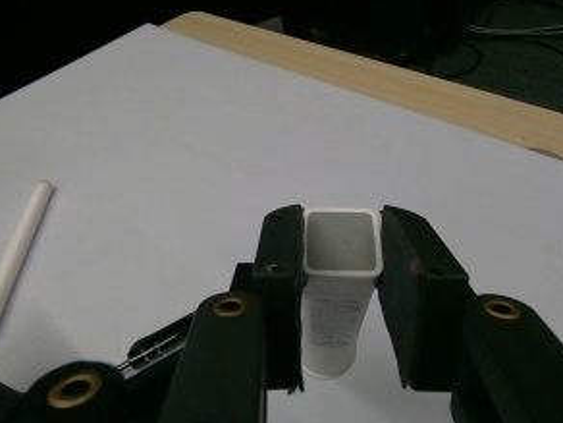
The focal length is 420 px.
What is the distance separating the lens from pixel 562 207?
11.28 inches

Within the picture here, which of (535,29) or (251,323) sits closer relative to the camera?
(251,323)

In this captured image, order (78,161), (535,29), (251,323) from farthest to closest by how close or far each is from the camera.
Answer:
(535,29), (78,161), (251,323)

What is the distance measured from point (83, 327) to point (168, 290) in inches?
2.23

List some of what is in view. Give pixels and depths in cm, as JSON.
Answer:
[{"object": "white marker", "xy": [336, 296], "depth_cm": 10.5}]

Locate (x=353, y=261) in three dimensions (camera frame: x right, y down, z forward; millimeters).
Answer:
(19, 13, 107)

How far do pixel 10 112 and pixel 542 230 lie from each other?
522 mm

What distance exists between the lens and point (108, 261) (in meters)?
0.308

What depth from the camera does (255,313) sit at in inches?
2.70

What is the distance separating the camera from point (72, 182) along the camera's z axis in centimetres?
37.3

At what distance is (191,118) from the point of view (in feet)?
1.361

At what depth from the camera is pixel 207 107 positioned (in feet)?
1.396

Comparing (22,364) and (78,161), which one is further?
(78,161)

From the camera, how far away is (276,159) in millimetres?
360

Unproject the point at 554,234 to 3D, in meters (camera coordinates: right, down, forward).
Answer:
(0.184, 0.016, 0.273)

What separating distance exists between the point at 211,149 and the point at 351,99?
0.145 meters

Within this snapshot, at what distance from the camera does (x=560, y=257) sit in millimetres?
261

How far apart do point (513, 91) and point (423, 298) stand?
1700 mm
